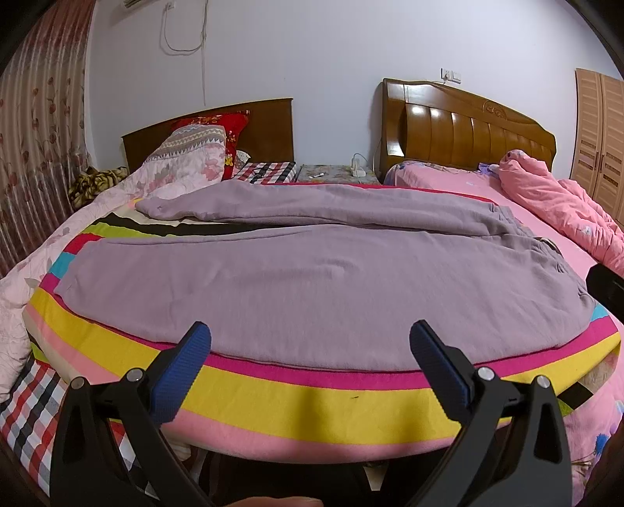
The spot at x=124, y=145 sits 1.4 m from the camera.
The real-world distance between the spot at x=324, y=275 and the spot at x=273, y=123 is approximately 1.5 m.
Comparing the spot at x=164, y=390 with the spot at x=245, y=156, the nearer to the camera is the spot at x=164, y=390.
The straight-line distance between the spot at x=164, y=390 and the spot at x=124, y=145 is 2.3 m.
